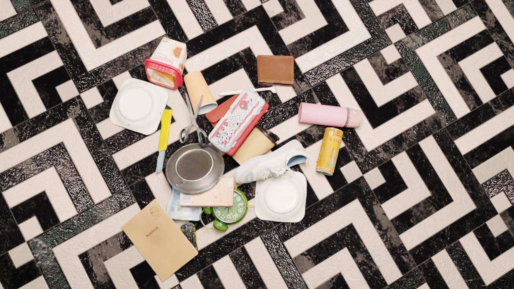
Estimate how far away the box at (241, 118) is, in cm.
112.6
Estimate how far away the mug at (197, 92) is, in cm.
116.1
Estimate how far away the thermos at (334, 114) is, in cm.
118.9
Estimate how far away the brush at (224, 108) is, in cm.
116.0
